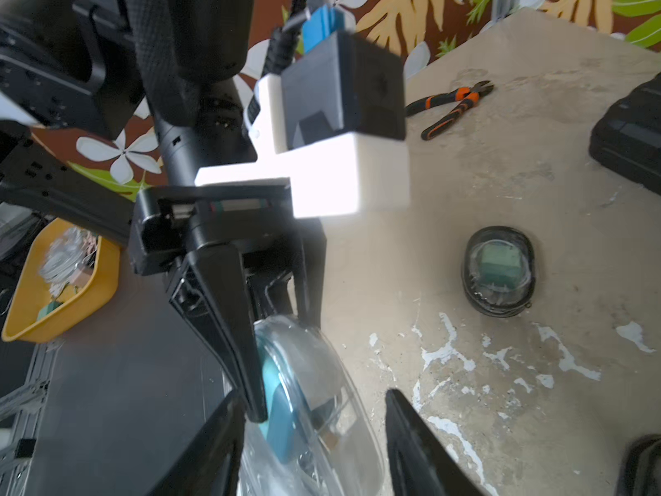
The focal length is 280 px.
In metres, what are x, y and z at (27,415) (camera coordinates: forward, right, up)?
(0.532, -0.626, -0.323)

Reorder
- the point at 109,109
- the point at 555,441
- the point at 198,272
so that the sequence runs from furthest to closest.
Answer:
the point at 555,441 → the point at 109,109 → the point at 198,272

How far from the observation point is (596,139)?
38.8cm

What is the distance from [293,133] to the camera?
0.09 m

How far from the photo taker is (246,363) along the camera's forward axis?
122 mm

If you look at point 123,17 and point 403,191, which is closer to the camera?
point 403,191

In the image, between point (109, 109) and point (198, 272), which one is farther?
point (109, 109)

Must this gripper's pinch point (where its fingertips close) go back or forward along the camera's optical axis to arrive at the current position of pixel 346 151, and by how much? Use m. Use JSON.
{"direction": "back", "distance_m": 0.020}

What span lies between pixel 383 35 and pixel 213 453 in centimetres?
73.3

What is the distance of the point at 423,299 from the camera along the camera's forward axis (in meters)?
0.40

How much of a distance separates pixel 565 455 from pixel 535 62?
581mm

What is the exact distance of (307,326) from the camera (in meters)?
0.15

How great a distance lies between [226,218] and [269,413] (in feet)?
0.28

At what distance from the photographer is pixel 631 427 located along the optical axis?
0.28 meters

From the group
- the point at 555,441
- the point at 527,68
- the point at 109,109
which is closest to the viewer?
the point at 109,109

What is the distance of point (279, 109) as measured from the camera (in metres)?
0.09

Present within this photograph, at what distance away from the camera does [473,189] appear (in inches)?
17.92

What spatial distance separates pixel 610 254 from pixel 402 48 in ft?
1.79

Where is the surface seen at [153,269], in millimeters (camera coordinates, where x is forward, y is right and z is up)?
(140, -93, -11)

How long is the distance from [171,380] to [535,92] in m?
0.78

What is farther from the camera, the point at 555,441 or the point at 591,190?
the point at 591,190

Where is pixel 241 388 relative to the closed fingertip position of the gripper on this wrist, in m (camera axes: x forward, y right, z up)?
(0.035, -0.037, -0.012)

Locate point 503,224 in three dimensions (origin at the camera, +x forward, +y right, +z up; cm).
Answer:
(41.5, 24.5, 3.2)

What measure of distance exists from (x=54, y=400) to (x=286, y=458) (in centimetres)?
71.1

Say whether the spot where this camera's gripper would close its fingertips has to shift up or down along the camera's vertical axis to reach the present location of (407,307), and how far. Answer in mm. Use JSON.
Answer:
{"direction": "down", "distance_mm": 28}

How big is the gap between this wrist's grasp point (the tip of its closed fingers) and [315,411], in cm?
2.2

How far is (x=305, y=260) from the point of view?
0.15 meters
